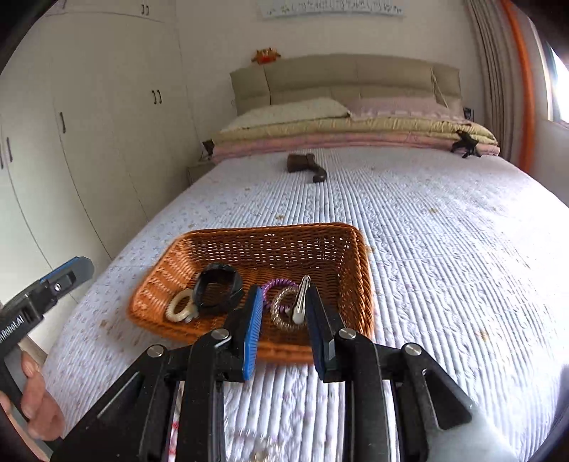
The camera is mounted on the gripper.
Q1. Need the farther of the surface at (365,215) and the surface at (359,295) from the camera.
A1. surface at (365,215)

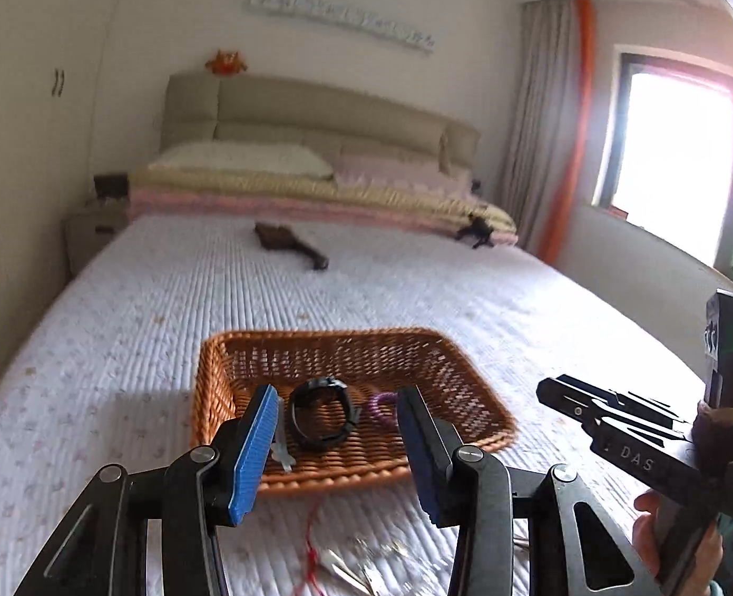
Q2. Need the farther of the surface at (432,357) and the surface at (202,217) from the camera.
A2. surface at (202,217)

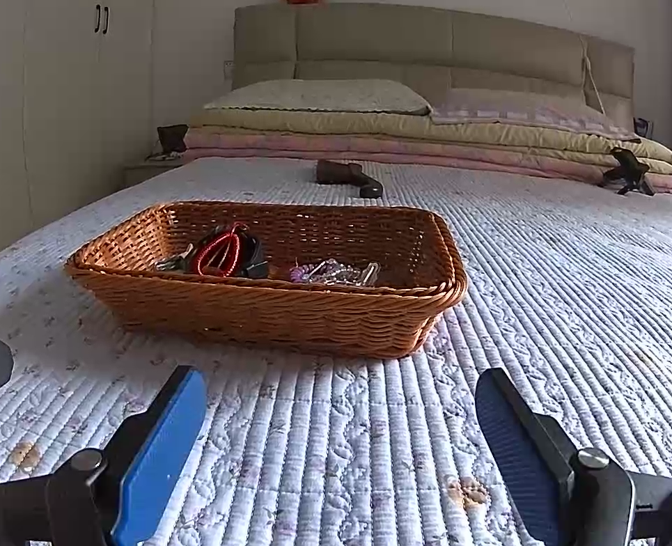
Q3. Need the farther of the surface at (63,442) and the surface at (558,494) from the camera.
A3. surface at (63,442)

